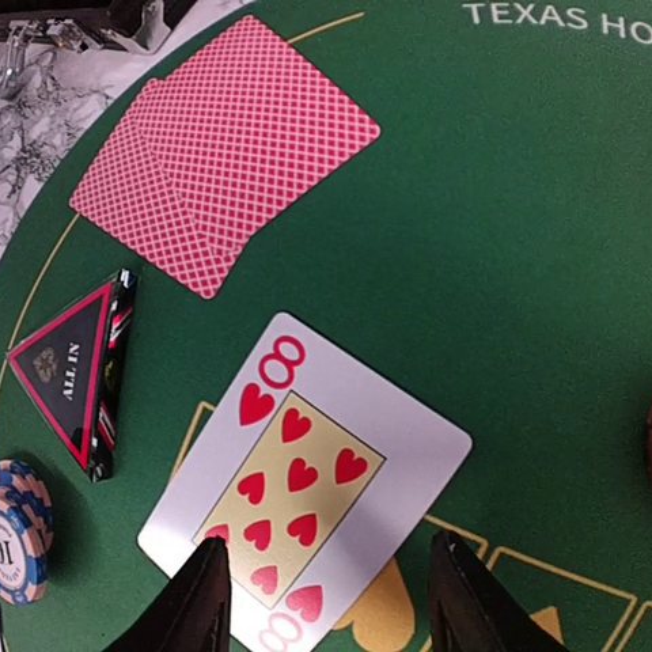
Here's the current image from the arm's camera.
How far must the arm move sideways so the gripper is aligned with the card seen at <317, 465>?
0.3 cm left
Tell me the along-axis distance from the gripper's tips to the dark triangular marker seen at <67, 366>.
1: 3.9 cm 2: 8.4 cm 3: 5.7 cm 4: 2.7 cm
3
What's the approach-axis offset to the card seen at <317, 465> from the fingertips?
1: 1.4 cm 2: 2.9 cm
2
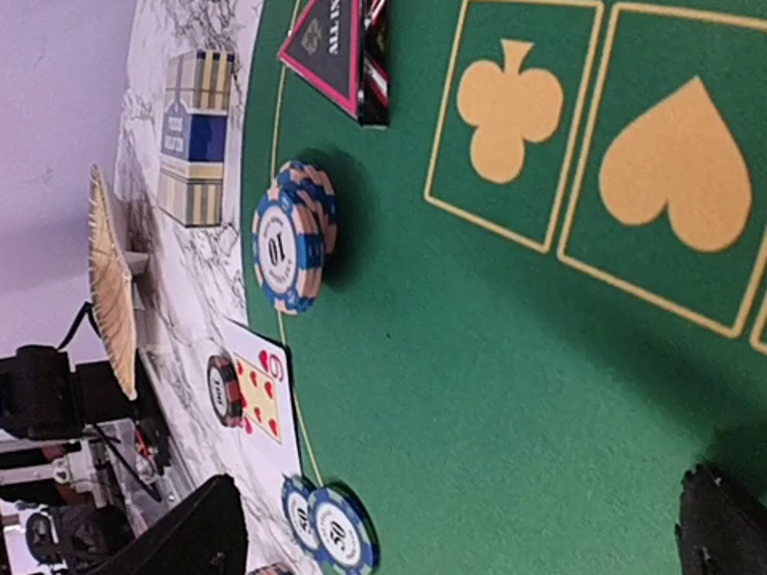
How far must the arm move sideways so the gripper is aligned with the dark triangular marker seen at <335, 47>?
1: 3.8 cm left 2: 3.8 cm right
1
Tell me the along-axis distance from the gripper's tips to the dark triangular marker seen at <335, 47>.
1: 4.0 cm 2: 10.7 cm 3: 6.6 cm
2
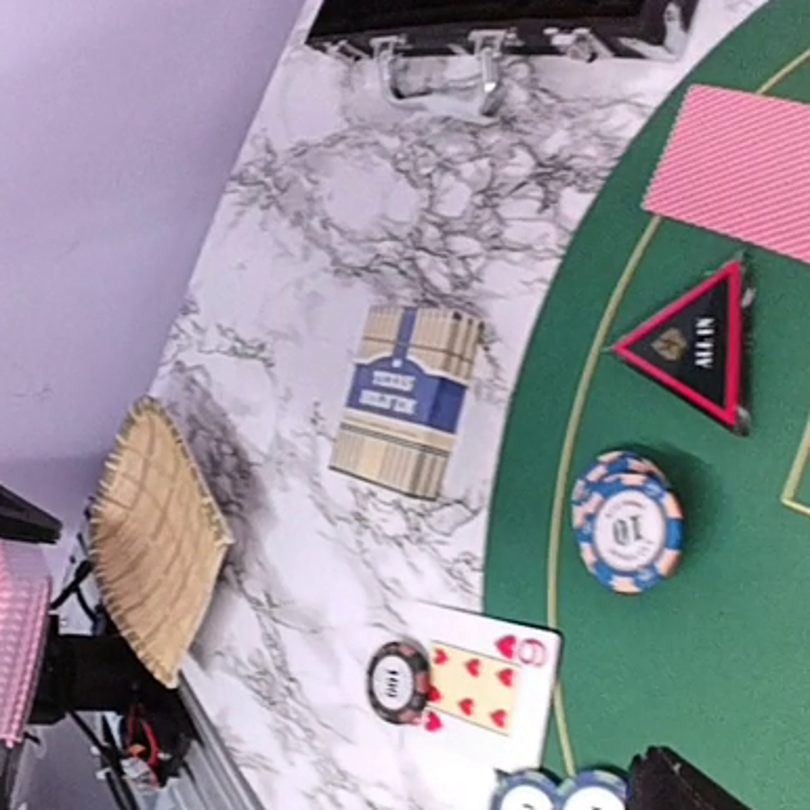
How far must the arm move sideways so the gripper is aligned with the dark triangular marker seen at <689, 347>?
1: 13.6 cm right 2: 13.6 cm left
1
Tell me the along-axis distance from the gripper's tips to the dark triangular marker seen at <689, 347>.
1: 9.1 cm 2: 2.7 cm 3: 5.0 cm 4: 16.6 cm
4
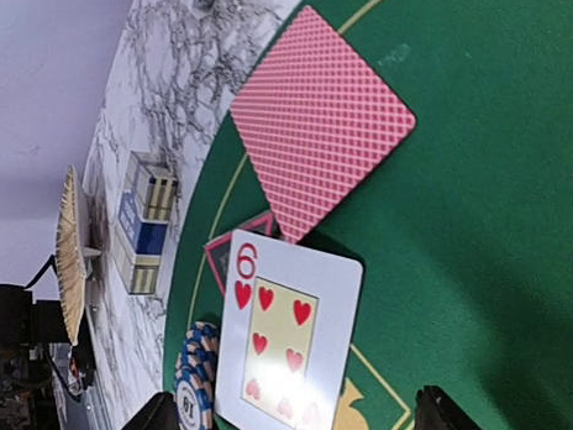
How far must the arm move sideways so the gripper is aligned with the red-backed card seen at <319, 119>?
0.9 cm right
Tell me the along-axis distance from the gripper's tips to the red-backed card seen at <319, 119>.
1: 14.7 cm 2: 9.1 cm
2
